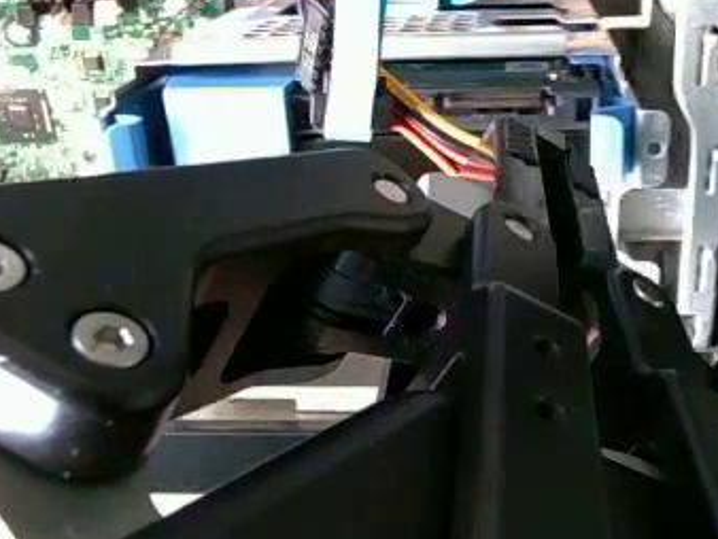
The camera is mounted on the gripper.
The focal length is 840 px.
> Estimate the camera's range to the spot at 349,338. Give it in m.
0.114 meters.
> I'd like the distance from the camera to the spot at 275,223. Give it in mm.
100 millimeters.
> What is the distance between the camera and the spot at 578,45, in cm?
18.2 centimeters.
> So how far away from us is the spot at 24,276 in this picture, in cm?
7.9 centimeters.
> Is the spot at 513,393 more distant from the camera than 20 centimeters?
No.
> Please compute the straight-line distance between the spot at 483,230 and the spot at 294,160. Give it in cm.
2.7 centimeters.
